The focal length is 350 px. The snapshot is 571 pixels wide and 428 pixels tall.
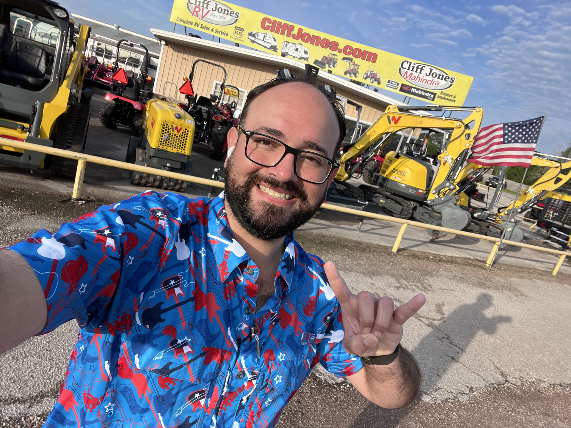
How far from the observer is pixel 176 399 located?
1110mm

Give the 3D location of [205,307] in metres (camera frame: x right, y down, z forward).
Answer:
(-0.27, 0.31, 1.15)

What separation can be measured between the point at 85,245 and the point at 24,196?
499cm

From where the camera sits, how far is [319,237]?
6520 millimetres

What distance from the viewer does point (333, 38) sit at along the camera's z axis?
21.7 m

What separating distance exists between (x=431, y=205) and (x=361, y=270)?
5445 millimetres

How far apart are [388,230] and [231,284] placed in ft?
25.9

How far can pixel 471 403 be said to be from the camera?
3.23m

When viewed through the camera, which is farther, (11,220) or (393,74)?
(393,74)

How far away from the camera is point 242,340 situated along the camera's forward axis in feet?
4.00

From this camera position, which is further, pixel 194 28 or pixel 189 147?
pixel 194 28

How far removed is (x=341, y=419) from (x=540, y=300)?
231 inches

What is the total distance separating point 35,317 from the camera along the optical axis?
87 centimetres

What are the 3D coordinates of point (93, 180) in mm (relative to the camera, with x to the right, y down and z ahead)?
(-3475, -607, 6289)

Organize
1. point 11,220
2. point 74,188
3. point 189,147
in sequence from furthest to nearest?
1. point 189,147
2. point 74,188
3. point 11,220

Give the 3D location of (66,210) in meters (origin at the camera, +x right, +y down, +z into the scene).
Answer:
(-3.01, -0.04, 4.77)

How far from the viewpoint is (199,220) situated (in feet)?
4.31

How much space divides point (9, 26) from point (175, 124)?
13.7 feet

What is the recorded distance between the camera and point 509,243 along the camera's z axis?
23.9 ft

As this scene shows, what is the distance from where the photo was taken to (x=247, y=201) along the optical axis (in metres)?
1.38

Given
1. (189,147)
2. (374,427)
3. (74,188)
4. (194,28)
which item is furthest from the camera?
(194,28)

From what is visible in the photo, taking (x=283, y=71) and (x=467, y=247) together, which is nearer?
(x=283, y=71)

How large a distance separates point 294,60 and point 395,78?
24.9ft
